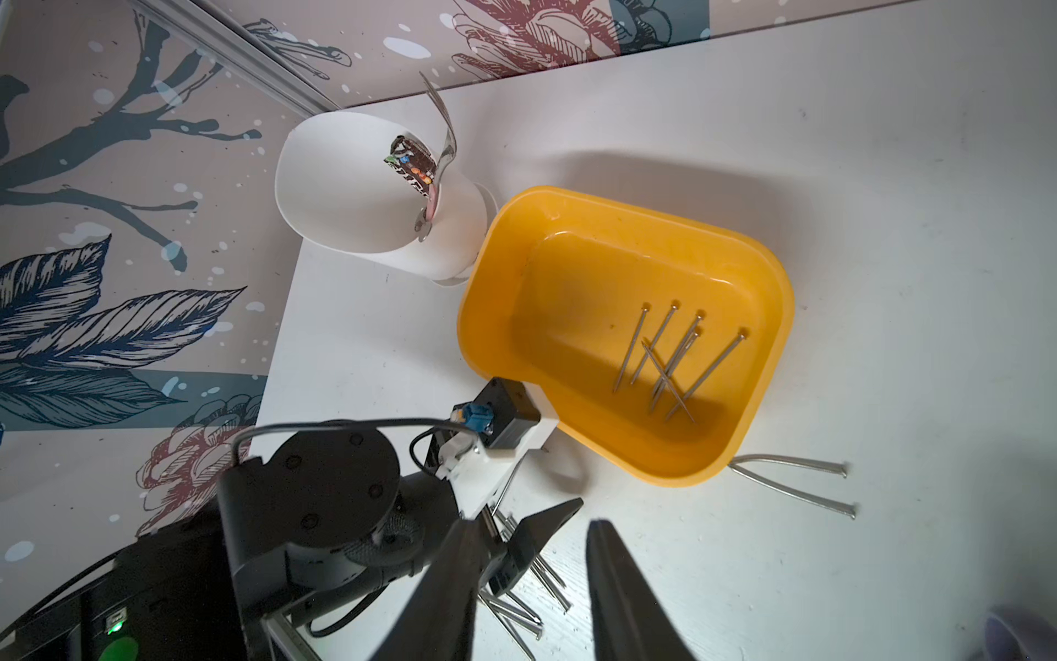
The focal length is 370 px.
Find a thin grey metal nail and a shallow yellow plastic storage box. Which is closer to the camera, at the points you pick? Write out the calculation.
Thin grey metal nail: pixel (644, 304), depth: about 32.3 cm
Shallow yellow plastic storage box: pixel (581, 258), depth: about 35.8 cm
Compare the depths: 32.3 < 35.8
Closer to the camera: thin grey metal nail
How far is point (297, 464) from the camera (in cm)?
15.7
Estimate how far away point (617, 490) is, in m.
0.314
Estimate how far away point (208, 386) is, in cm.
60.1
